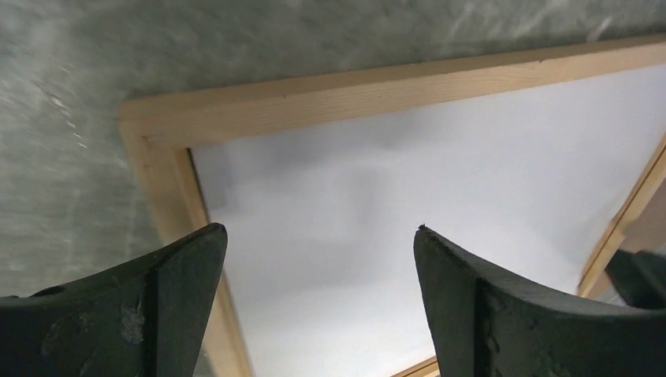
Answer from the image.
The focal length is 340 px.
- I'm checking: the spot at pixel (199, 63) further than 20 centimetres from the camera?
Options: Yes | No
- No
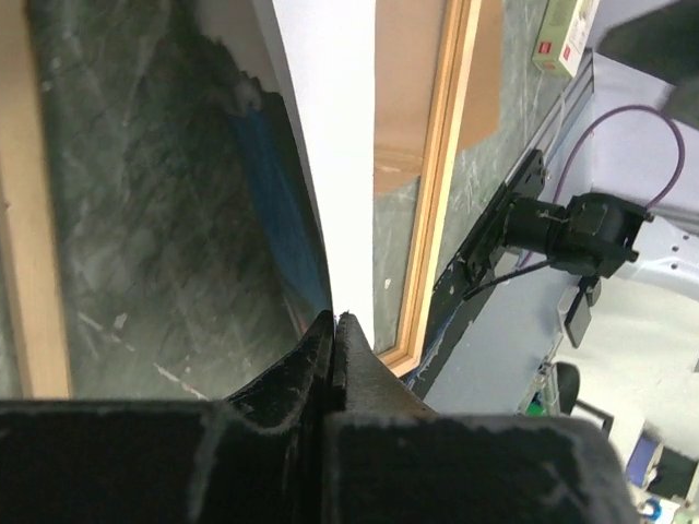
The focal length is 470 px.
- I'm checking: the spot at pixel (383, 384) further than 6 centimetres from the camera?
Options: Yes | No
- Yes
